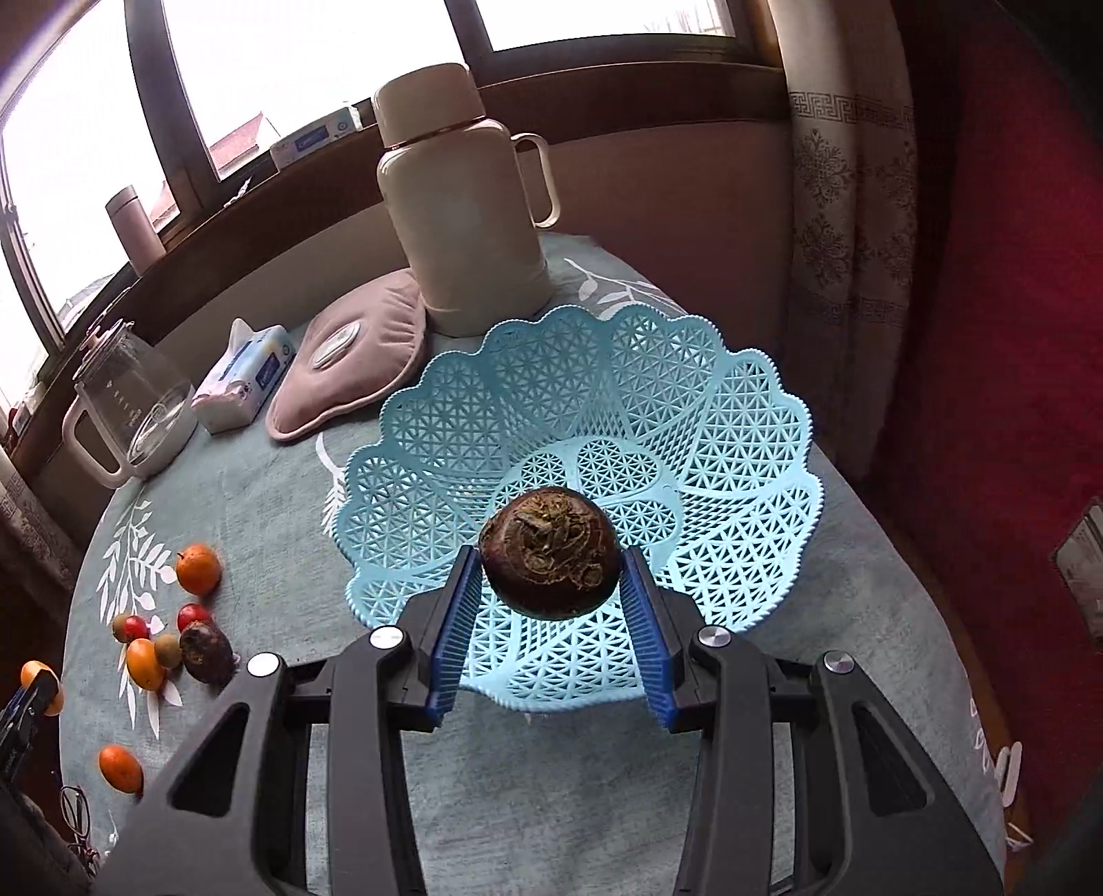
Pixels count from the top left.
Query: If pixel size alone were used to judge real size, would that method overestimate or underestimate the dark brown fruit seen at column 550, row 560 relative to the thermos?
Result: overestimate
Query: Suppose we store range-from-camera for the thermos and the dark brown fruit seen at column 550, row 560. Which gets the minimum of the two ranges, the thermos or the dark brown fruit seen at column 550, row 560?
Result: the dark brown fruit
